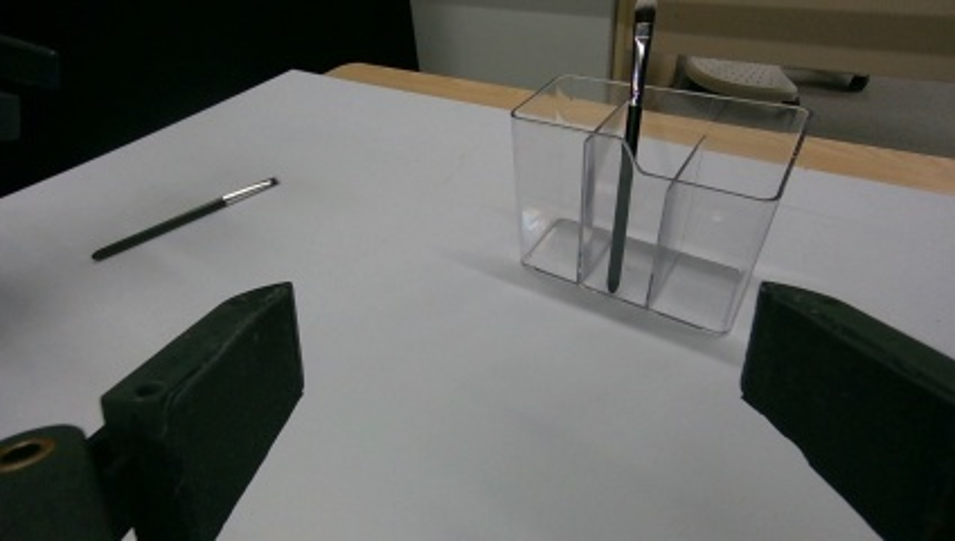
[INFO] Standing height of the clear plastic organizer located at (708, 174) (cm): 9.9
